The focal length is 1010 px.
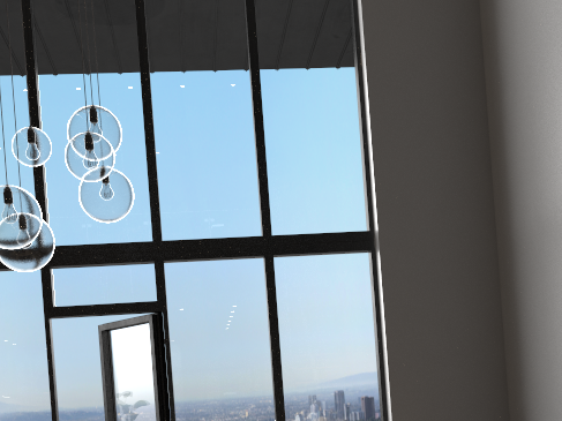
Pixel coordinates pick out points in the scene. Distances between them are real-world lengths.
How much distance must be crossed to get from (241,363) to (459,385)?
1.74m

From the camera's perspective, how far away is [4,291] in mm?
7954

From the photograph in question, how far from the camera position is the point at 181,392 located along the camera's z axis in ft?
25.9

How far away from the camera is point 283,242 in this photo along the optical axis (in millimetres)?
8105

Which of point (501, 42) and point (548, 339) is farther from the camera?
point (501, 42)

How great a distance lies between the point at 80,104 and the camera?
830cm

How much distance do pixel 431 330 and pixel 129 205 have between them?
12.9ft

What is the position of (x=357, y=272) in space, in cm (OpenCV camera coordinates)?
(61, 50, 821)

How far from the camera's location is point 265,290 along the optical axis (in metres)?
8.10

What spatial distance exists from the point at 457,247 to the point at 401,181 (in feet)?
2.24

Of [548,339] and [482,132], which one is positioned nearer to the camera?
[548,339]

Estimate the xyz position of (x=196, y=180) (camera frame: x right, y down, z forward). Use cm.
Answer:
(-66, -22, 825)

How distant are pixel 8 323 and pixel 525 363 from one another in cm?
396

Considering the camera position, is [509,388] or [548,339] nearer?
[548,339]

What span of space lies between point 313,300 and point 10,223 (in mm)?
4497

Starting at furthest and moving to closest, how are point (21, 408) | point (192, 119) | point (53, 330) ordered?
1. point (53, 330)
2. point (192, 119)
3. point (21, 408)

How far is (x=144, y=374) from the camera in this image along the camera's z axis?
8.10m

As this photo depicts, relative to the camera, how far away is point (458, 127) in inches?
324

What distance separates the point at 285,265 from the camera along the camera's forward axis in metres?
8.18

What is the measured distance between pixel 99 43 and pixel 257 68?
1242mm

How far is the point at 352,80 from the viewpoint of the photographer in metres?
8.52

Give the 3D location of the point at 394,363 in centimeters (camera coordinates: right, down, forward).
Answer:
(88, 119, 782)

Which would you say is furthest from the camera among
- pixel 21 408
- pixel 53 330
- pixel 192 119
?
pixel 53 330
